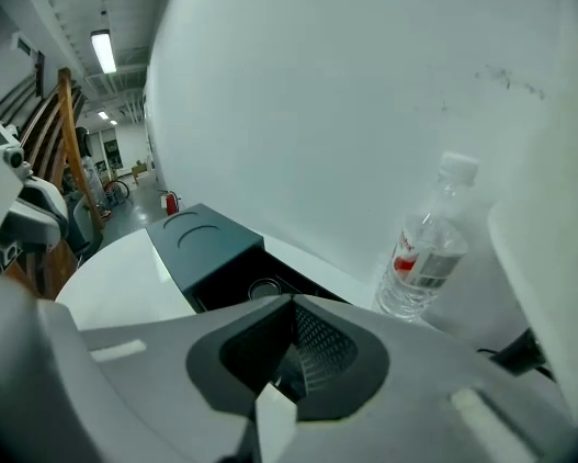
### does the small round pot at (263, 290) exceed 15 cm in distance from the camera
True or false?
True.

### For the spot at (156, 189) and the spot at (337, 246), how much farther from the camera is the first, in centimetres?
Approximately 289.0 cm.

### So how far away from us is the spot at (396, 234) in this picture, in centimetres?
Approximately 19.1 cm.

